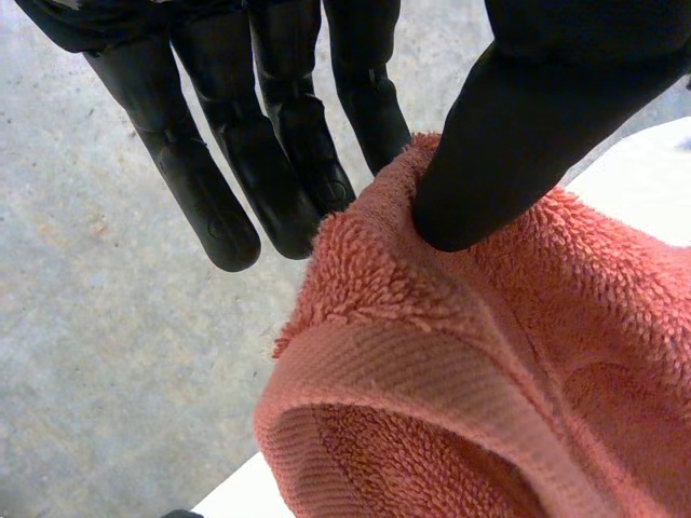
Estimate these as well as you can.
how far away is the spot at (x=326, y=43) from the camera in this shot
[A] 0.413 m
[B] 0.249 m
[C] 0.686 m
C
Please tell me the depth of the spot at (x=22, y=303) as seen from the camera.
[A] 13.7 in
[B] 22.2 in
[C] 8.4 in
B
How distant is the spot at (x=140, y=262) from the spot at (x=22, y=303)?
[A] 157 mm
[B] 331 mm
A
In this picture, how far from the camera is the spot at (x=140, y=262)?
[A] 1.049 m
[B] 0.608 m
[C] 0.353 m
B
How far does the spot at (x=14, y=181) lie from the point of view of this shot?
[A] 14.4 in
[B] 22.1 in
B
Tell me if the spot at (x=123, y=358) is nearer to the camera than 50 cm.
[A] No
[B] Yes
A
